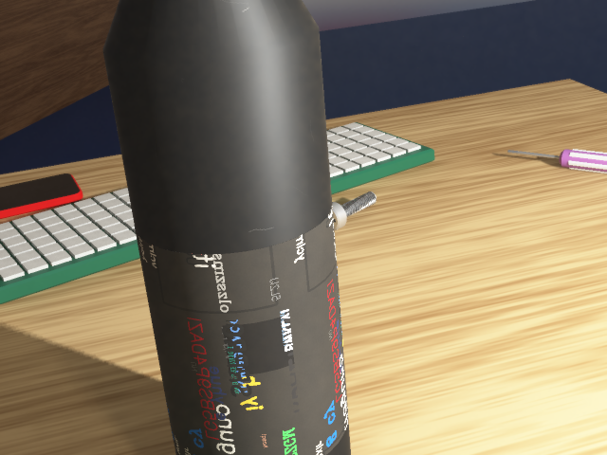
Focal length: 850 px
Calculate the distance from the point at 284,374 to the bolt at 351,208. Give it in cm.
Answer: 37.2 centimetres
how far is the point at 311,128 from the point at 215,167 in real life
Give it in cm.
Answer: 4.4 centimetres
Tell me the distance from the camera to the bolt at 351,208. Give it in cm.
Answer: 72.9 centimetres
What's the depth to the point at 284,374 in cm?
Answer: 36.9 centimetres
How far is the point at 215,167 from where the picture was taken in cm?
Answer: 32.6 centimetres
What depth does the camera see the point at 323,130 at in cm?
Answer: 35.6 centimetres
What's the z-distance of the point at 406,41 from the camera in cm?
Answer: 473.5 centimetres
